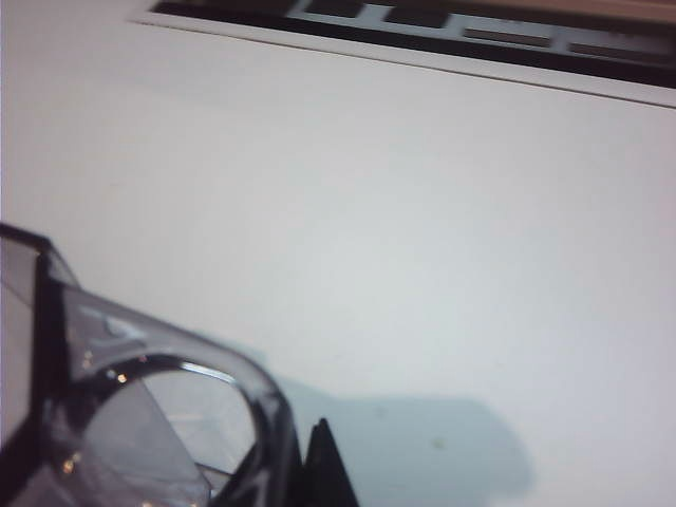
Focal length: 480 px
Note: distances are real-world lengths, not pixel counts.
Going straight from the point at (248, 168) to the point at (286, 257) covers 0.065 metres.
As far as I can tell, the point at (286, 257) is 0.219 metres from the camera.
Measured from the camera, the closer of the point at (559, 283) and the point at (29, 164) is the point at (559, 283).
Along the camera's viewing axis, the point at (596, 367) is 0.172 metres out.
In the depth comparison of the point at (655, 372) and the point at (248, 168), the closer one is the point at (655, 372).
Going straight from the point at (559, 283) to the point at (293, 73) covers 0.203 metres.
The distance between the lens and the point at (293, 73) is 0.301 metres.
